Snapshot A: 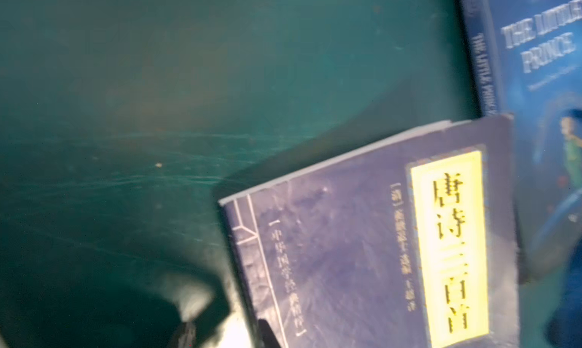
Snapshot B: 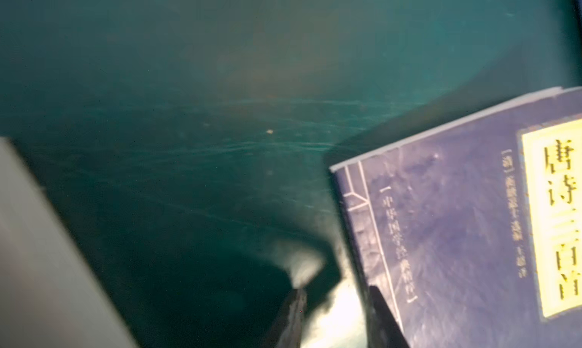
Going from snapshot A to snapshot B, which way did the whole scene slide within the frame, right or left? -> right
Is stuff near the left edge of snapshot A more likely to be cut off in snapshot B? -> no
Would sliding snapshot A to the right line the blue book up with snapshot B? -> yes
